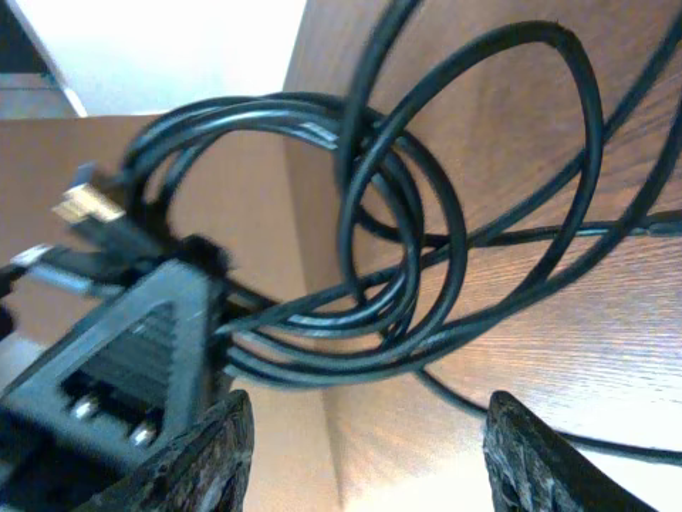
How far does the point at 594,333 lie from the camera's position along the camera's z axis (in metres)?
0.223

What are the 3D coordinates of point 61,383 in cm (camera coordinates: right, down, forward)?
(-9.2, 4.2, 15.8)

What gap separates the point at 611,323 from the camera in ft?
0.697

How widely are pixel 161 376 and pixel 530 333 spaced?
20.7cm

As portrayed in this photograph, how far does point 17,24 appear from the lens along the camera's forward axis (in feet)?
2.509

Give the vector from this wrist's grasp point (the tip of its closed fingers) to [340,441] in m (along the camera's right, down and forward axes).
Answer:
(-0.006, 0.289, 0.711)

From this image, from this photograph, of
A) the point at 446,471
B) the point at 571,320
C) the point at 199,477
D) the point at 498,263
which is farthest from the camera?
the point at 446,471

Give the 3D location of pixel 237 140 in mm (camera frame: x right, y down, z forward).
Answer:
(-205, -233, 942)

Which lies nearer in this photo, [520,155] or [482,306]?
[520,155]

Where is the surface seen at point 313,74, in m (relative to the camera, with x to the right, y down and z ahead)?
(-0.039, -0.260, 0.665)

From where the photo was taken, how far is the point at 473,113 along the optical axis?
30.0cm

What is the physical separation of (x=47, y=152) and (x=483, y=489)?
0.867 m

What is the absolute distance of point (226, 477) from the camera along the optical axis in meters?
0.078

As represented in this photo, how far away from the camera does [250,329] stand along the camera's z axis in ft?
0.534

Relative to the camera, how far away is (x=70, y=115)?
2.827 ft

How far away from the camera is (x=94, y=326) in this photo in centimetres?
15.3

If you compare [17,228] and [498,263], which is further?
[17,228]

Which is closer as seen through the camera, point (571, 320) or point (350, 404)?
point (571, 320)

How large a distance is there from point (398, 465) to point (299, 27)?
634mm

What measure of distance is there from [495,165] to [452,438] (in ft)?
0.775

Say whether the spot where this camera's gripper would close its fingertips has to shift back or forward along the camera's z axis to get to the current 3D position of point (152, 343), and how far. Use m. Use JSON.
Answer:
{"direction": "forward", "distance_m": 0.063}

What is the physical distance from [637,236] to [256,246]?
774mm

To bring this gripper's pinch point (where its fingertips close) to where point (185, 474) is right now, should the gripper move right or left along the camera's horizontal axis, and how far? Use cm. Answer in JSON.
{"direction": "left", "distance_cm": 2.7}

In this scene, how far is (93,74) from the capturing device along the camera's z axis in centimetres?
75.7

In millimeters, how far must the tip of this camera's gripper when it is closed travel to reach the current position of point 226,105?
91

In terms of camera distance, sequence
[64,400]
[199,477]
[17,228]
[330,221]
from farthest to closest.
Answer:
[17,228] > [330,221] > [64,400] > [199,477]

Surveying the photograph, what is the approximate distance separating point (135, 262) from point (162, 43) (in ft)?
2.204
